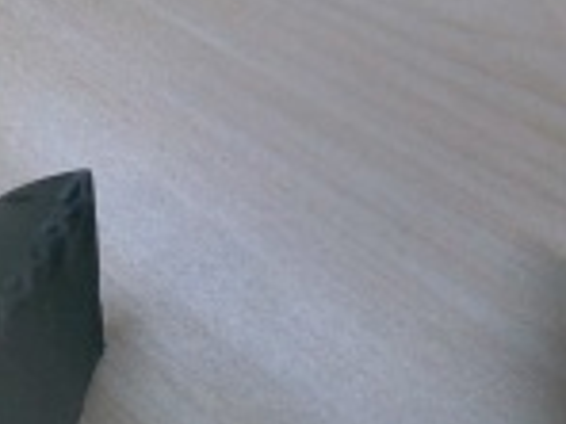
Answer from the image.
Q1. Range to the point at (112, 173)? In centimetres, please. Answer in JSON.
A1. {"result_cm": 11.9}

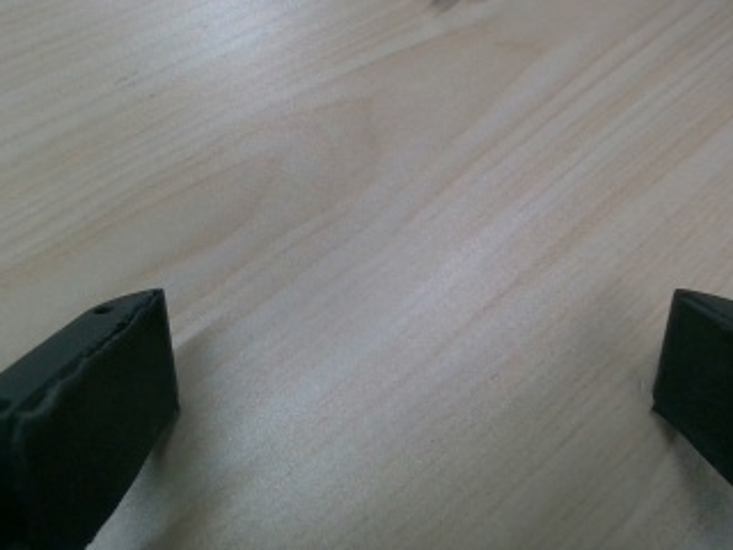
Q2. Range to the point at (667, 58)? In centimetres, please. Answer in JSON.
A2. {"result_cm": 14.1}

